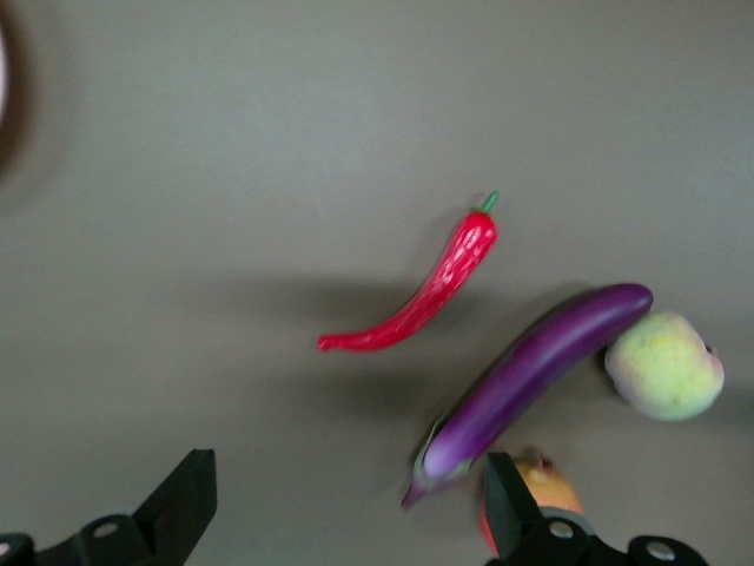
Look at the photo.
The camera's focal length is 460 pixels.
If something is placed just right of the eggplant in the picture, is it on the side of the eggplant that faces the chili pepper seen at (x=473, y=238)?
no

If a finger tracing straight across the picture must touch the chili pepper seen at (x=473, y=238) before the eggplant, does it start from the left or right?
left

